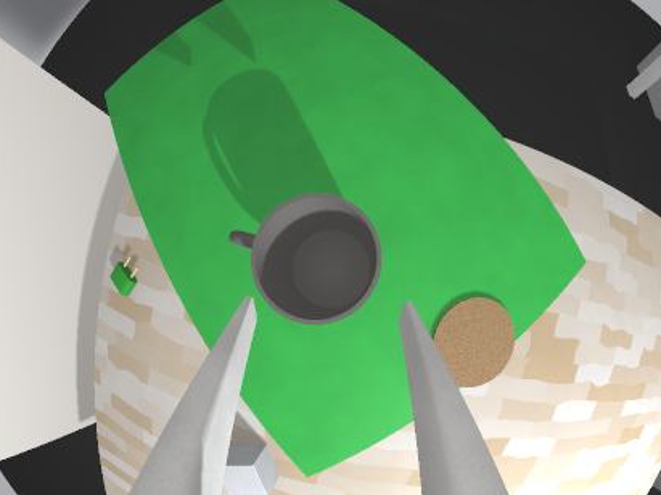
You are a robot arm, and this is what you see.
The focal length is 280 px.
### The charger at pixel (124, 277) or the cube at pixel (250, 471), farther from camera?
the charger

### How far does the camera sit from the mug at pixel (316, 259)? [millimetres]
about 266 millimetres

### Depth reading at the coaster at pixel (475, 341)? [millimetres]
about 239 millimetres

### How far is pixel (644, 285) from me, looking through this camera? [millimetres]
about 219 millimetres

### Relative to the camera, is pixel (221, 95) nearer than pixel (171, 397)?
nope

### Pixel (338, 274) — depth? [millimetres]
about 262 millimetres

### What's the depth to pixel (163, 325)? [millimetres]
about 277 millimetres

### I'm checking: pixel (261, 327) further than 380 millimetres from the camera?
nope

